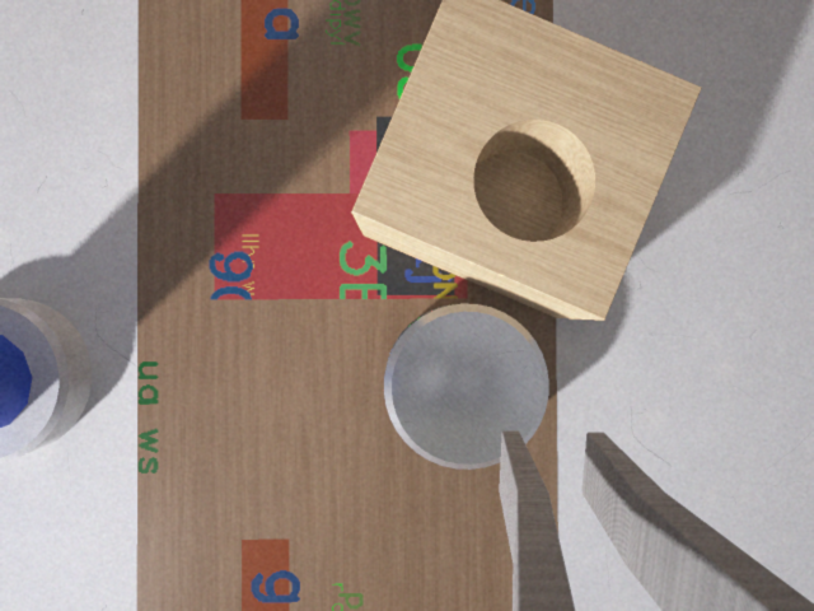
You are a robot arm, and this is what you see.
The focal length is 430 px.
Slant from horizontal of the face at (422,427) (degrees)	0
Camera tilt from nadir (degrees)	1
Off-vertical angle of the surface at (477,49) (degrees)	90
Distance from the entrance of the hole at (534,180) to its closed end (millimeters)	40
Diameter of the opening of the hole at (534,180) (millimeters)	55
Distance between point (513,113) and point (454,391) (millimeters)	133
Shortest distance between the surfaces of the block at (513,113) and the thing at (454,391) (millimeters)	12
